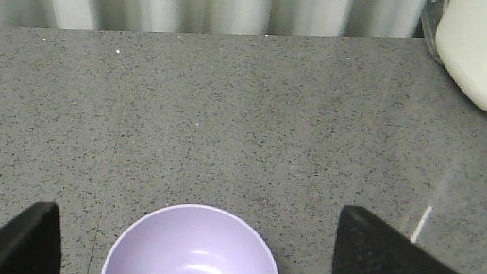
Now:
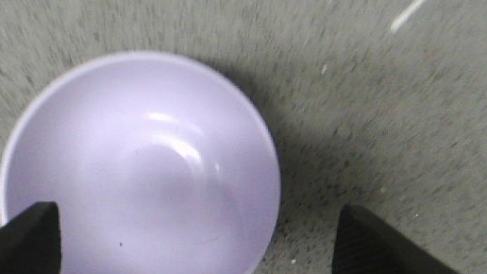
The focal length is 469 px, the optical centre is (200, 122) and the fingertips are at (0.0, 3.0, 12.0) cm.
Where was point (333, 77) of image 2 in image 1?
[322, 243]
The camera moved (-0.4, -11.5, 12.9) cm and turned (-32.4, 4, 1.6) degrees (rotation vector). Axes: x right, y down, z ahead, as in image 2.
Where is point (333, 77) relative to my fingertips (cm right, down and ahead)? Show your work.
Same point in image 1: (322, 243)
Lens distortion: small
Without the rotation = (322, 243) rotated by (32.4, -4, -1.6) degrees = (288, -33)
Shift in y = -33 - 77 = -110 px
Pixels from centre = -33 - 122 = -155 px
Depth = (focal length * move down - pixels from centre * move ahead) / shift = (469 * (-11.5) - (-155) * 12.9) / (-110) = (-5393.5 - (-1999.5)) / (-110) = -3394 / (-110) = 30.9 cm
Right of the camera = (x - centre x) * depth / focal length = (333 - 200) * 30.9 / 469 = 8.8 cm
Down from the camera = (y - centre y) * depth / focal length = (77 - 122) * 30.9 / 469 = -3.0 cm
From the fingertips = (right, down, depth) - fingertips = (8.8, -3.0, 30.9) - (0.0, 3.0, 12.0) = (8.8, -6.0, 18.9) cm
Between the fingers? no
